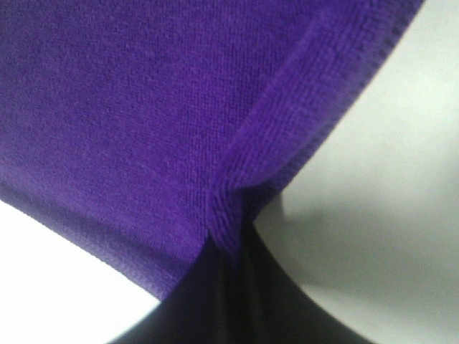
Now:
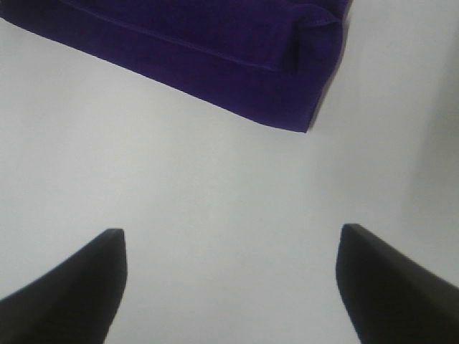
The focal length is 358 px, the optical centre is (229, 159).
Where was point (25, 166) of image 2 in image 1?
out of view
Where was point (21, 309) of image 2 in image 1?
on the gripper
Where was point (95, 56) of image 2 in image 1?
out of view
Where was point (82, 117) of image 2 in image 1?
out of view
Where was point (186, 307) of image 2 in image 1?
out of view
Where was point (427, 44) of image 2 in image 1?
out of view
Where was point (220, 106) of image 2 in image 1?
out of view
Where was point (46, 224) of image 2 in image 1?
out of view
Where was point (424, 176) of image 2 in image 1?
out of view
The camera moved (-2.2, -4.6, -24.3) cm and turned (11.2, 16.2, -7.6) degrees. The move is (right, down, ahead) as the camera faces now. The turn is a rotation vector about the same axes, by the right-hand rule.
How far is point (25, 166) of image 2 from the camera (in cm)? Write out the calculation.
In image 1: out of view, so can't triangulate
Depth by eye: about 38.7 cm
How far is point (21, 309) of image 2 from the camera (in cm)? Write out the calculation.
In image 1: it moves with the camera, so can't triangulate
Depth by eye: about 7.3 cm
